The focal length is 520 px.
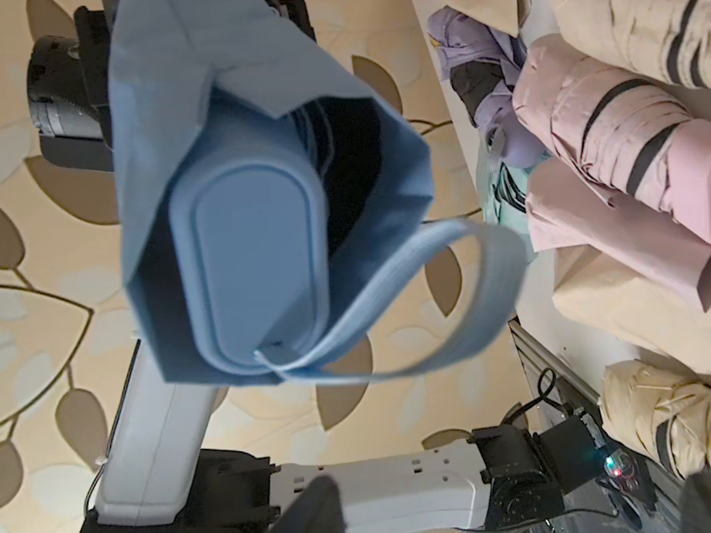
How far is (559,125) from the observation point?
0.881ft

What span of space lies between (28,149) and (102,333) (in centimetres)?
25.4

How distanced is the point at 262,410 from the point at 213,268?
0.82 m

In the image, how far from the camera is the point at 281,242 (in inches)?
4.34

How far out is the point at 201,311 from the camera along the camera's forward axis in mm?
115

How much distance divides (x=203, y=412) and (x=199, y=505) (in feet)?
0.29

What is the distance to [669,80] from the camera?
171 mm

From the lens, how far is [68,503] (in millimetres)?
920

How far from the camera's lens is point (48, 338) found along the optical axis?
34.68 inches

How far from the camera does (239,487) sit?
49.4cm

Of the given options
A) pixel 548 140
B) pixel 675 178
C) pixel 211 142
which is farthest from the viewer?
pixel 548 140

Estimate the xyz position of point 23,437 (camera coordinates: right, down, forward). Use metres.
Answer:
(-0.431, 0.212, 0.902)

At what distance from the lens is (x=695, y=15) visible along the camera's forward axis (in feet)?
0.47

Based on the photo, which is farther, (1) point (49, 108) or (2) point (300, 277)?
(1) point (49, 108)

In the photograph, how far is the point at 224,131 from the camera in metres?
0.11

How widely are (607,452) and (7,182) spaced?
32.82 inches

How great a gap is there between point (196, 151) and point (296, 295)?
0.106 feet

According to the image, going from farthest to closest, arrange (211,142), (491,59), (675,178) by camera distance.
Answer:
(491,59) > (675,178) > (211,142)

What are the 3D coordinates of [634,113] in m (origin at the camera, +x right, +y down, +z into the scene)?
(0.131, -0.068, 0.217)

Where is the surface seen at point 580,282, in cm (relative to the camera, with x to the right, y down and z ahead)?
(15.4, 1.1, 33.2)

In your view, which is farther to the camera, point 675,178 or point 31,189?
point 31,189

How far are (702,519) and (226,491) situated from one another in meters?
0.46

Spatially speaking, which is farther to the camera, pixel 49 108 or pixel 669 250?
pixel 49 108
